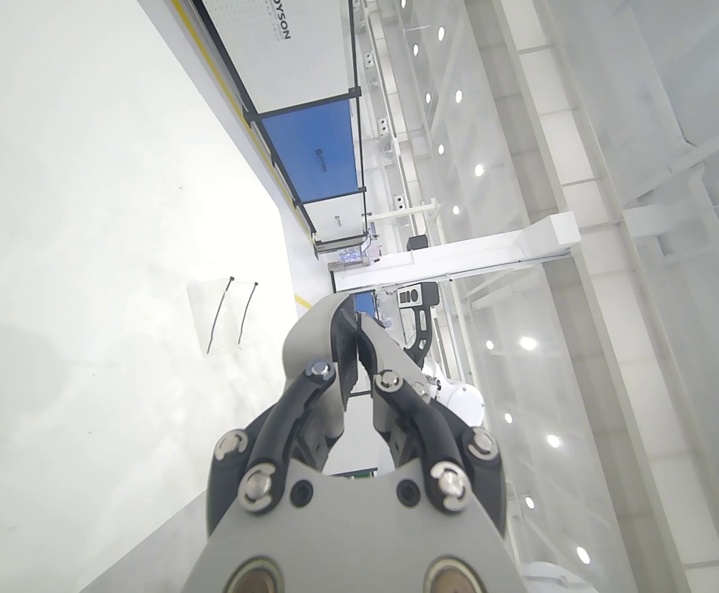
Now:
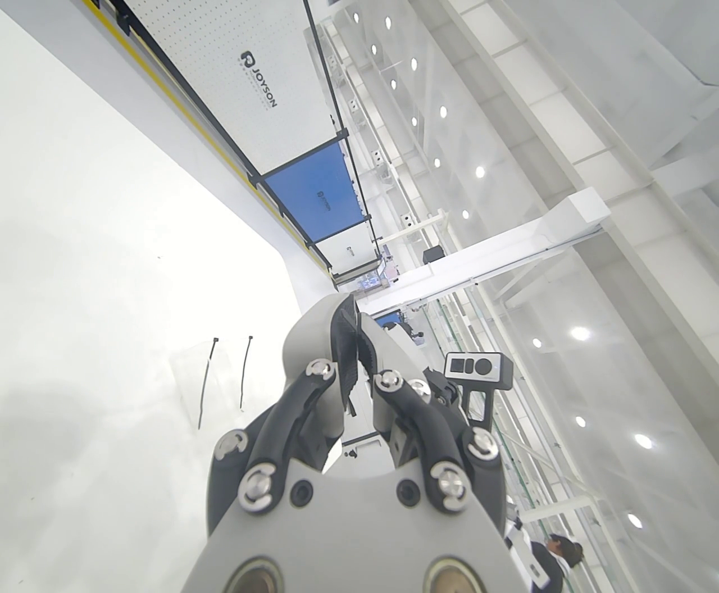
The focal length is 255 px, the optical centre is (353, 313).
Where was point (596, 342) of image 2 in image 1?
[538, 353]
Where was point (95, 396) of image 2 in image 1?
[132, 307]
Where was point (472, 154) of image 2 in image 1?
[475, 150]
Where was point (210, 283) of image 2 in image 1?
[221, 224]
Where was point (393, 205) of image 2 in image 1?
[389, 182]
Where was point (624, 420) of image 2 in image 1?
[544, 421]
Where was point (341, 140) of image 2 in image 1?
[352, 99]
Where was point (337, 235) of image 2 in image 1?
[328, 201]
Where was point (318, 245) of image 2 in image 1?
[306, 206]
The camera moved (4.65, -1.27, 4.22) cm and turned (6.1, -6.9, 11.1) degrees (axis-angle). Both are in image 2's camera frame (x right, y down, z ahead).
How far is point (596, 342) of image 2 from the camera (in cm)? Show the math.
Match in image 1: (538, 353)
Lens distortion: small
With the camera's turn undone = (538, 353) rotated by (-6.1, 6.9, -11.1) degrees = (601, 343)
Disparity in x = 601 - 596 = 5 px, too small to triangulate
Depth by eye ≈ 301.4 cm
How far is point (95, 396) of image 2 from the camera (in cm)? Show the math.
Match in image 1: (132, 307)
Lens distortion: too large to triangulate
Depth by eye ≈ 20.4 cm
